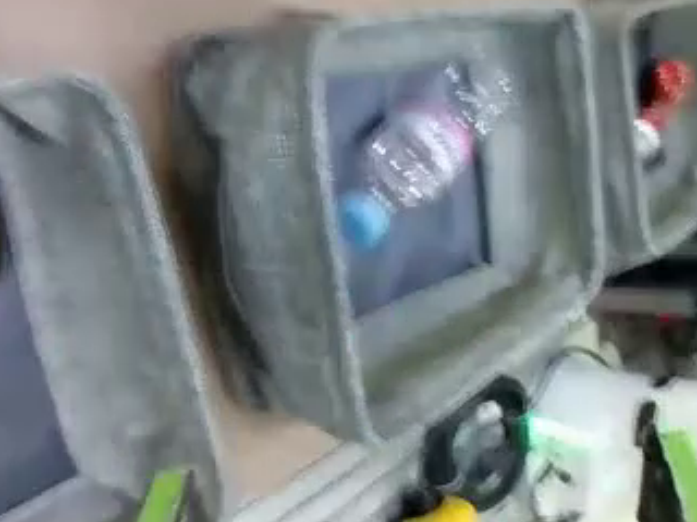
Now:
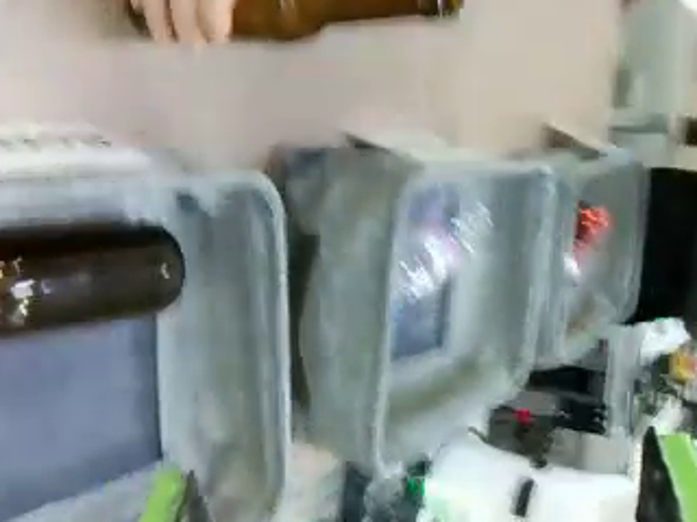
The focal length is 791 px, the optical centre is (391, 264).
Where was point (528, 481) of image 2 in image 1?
[647, 405]
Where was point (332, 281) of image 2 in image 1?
[251, 198]
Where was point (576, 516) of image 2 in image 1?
out of view
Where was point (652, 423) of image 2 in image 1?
out of view
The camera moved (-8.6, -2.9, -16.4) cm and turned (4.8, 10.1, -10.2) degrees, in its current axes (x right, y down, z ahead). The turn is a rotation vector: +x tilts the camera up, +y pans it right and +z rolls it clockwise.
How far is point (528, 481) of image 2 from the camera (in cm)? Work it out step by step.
Same point in image 1: (647, 405)
Lens distortion: too large to triangulate
Depth: about 103.0 cm
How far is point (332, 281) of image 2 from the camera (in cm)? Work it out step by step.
Same point in image 1: (251, 198)
Lens distortion: small
With the camera's turn undone = (251, 198) rotated by (-4.8, -10.1, 10.2) degrees = (112, 225)
Disparity in x = 112 - 332 = -220 px
Pixels from centre = 112 - 391 = -279 px
Depth = (focal length * move right - pixels from centre * move ahead) / disparity = (791 * (-8.6) - (-279) * (-16.4)) / (-220) = (-6802.6 - 4575.6) / (-220) = -11378.2 / (-220) = 51.7 cm
